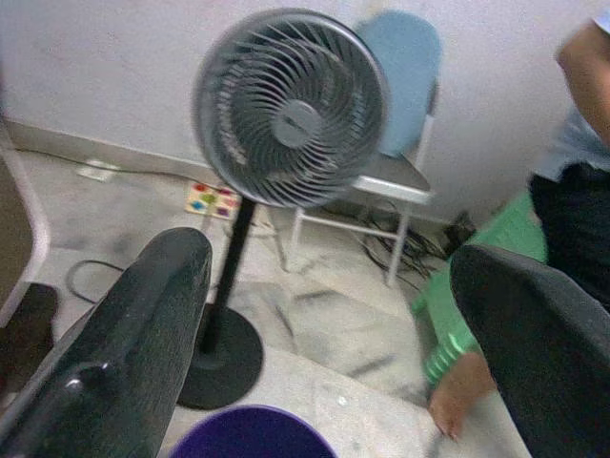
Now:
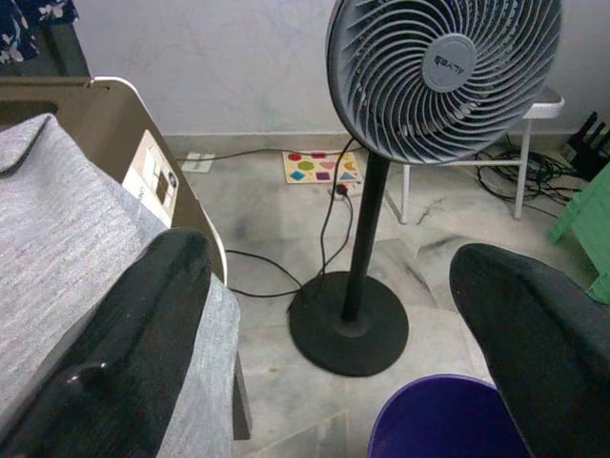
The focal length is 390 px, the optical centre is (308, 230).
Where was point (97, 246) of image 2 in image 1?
out of view
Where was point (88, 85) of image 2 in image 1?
out of view
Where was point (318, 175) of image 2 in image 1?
[218, 209]
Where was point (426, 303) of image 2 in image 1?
[286, 348]
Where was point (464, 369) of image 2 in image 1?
[304, 415]
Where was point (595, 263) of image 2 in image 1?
[437, 335]
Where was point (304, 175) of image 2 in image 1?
[204, 206]
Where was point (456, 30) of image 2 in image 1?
[306, 101]
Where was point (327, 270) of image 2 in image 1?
hidden
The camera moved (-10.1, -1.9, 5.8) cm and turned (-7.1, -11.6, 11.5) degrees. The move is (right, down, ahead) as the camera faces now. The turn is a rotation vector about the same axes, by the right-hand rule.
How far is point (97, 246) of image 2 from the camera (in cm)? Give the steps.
In image 1: out of view, so can't triangulate
Depth by eye ≈ 13.8 cm
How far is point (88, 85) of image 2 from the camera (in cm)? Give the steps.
In image 1: out of view, so can't triangulate
Depth by eye ≈ 26.9 cm
